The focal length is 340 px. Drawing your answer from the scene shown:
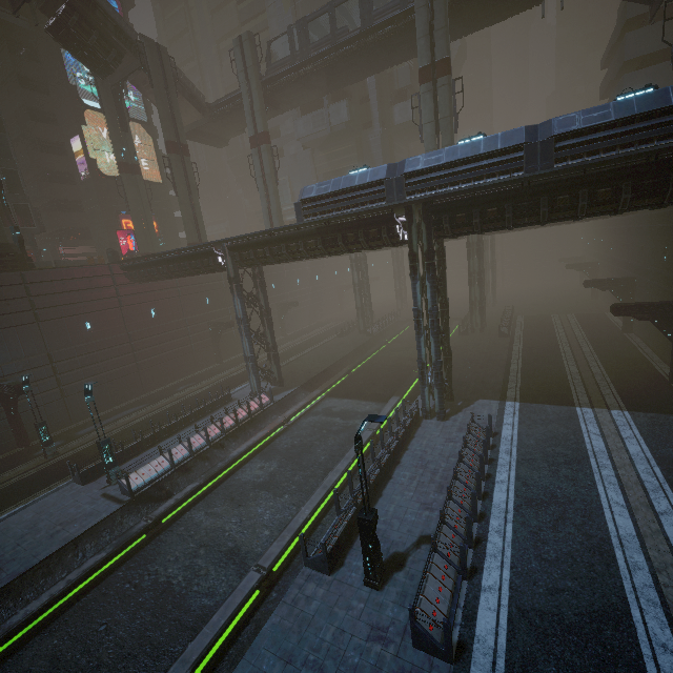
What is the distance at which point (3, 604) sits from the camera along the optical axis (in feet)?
39.5

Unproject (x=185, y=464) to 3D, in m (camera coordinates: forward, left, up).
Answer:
(18.73, 8.40, -7.11)

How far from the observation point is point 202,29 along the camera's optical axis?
61.6 metres

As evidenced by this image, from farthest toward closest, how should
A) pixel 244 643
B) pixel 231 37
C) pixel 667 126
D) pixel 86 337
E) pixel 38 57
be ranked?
pixel 231 37 > pixel 38 57 > pixel 86 337 > pixel 667 126 > pixel 244 643

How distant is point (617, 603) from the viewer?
8.97 meters

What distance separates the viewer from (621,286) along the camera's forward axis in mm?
29188

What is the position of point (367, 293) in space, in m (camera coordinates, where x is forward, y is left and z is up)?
(44.19, -4.07, 5.59)

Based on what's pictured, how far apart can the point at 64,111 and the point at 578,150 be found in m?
48.2

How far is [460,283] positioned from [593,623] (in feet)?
228

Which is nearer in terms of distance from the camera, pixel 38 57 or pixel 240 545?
pixel 240 545

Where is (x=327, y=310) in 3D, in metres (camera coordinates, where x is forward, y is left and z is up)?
(60.53, 1.61, 4.63)

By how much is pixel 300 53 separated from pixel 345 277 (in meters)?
39.3

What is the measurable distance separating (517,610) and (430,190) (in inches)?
621

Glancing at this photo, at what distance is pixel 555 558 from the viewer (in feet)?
34.1

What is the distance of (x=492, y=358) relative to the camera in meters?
28.4

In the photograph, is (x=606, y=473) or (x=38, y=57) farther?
(x=38, y=57)

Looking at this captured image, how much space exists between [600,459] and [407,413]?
8635 millimetres

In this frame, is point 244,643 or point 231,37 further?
point 231,37

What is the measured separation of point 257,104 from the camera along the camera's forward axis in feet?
102

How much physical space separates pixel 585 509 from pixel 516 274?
63725mm

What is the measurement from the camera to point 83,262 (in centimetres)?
3162

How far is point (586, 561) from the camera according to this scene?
33.5 feet

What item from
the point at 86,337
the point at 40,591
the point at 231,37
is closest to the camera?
the point at 40,591
